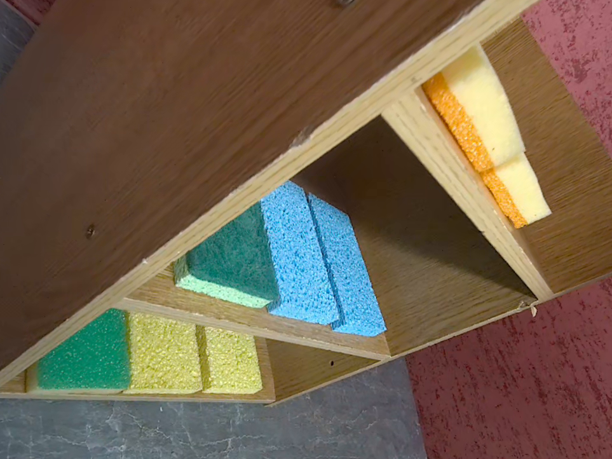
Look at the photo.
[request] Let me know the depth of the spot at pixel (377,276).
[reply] 46.0 cm
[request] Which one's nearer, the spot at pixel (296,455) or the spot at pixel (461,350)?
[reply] the spot at pixel (296,455)
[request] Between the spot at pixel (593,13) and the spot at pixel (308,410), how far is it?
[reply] 58.4 cm
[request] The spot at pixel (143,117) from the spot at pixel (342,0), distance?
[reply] 11.0 cm
